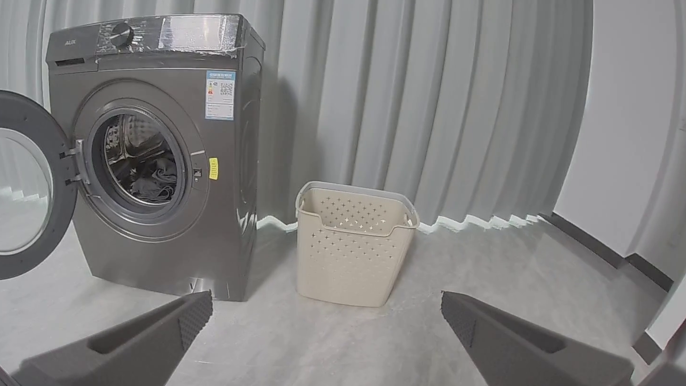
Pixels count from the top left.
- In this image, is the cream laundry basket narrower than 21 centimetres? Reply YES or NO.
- NO
